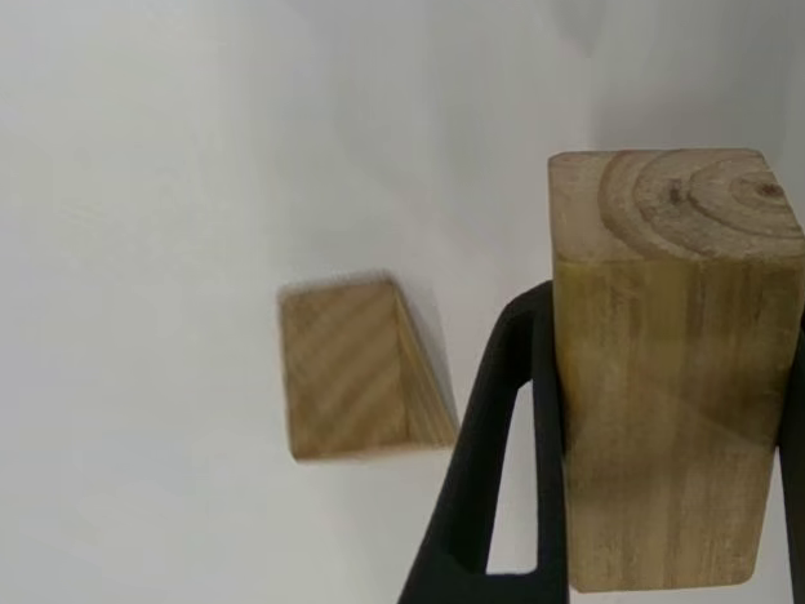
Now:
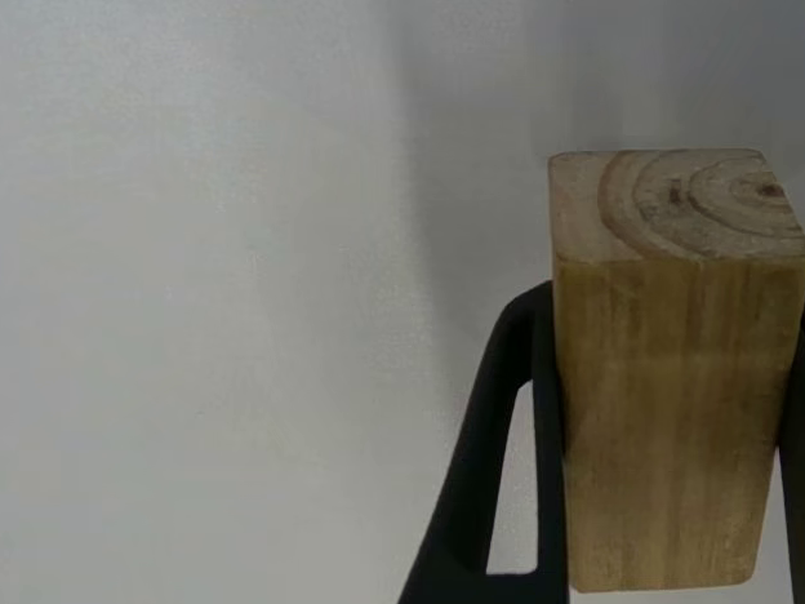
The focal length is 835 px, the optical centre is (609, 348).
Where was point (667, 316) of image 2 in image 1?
moved
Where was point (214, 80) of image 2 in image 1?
out of view
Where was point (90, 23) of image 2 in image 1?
out of view
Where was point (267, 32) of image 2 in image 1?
out of view
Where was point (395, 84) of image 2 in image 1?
out of view
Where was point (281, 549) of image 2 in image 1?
out of view
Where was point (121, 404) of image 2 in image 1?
out of view
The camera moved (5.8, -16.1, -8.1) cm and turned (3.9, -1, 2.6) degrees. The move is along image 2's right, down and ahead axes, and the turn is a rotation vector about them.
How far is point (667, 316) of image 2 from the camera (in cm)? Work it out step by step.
In image 1: it moved, so can't triangulate
Depth by eye ≈ 9.8 cm
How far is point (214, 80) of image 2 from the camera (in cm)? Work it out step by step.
In image 1: out of view, so can't triangulate
Depth by eye ≈ 12.3 cm
